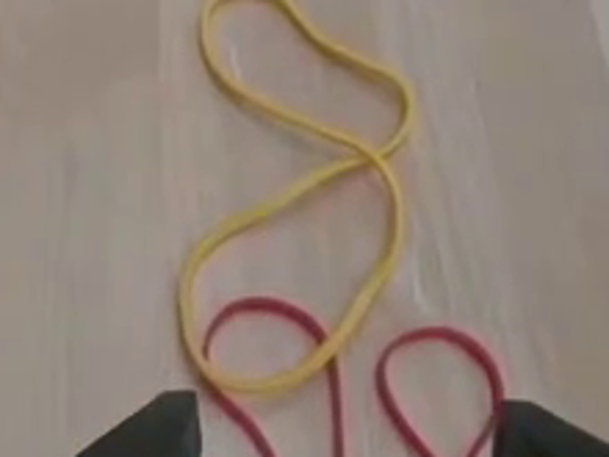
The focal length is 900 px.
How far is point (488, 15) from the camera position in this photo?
289 mm

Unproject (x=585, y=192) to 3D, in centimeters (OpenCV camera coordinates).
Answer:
(8.0, -1.0, 26.0)

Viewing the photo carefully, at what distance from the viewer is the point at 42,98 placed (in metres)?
0.239

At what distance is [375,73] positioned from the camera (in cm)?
26.7

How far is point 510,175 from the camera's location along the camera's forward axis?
0.258 m

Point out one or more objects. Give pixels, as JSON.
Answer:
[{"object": "yellow rubber band", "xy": [303, 189]}]

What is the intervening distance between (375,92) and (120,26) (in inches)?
2.96

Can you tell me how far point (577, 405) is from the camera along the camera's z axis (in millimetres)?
225

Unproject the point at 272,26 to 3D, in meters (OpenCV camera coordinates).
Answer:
(-0.010, -0.059, 0.268)

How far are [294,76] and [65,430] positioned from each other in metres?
0.120

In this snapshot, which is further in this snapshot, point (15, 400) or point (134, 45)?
point (134, 45)

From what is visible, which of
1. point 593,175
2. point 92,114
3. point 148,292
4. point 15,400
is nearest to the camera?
point 15,400

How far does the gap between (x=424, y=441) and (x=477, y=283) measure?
0.047 metres

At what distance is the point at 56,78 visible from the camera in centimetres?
24.3

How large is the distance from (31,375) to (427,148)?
0.410 ft

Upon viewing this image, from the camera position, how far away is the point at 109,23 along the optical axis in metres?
0.256

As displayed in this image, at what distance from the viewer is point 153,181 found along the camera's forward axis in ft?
0.764

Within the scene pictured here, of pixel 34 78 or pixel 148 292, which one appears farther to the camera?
pixel 34 78
